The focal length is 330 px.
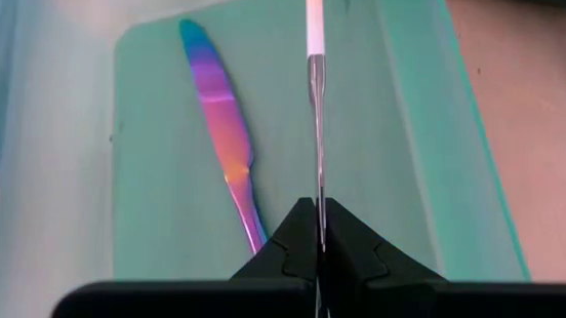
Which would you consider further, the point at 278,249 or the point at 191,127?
the point at 191,127

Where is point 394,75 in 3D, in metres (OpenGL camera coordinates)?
(0.058, 0.044, -0.173)

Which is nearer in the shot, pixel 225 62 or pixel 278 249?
pixel 278 249

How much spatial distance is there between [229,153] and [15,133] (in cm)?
15.7

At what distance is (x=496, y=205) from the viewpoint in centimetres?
14.8

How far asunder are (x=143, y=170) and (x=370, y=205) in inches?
5.08

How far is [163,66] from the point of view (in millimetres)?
208

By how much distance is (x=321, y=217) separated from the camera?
0.089 m

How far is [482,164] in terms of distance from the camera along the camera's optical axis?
153mm

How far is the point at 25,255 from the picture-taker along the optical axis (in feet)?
0.656

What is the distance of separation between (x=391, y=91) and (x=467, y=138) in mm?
43

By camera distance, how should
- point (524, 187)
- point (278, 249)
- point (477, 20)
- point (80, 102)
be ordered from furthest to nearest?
1. point (80, 102)
2. point (477, 20)
3. point (524, 187)
4. point (278, 249)

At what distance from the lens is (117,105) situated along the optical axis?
208 mm

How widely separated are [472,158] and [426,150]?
0.021 metres

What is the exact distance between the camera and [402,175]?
0.525 ft

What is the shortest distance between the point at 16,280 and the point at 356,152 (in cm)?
21.0

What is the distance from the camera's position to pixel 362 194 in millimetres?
162

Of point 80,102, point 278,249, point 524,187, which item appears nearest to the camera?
point 278,249

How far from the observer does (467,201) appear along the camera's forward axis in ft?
0.495

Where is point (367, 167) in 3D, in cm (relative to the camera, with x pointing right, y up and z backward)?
(4.2, -0.4, -16.5)

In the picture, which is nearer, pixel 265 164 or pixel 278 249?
pixel 278 249

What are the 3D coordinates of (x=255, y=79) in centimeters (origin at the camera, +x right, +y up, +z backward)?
(-1.5, 4.6, -19.1)
